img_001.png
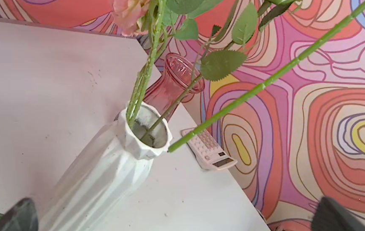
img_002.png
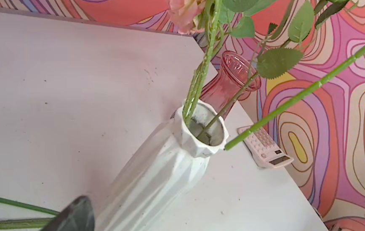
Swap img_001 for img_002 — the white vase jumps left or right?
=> right
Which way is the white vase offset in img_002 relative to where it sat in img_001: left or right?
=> right
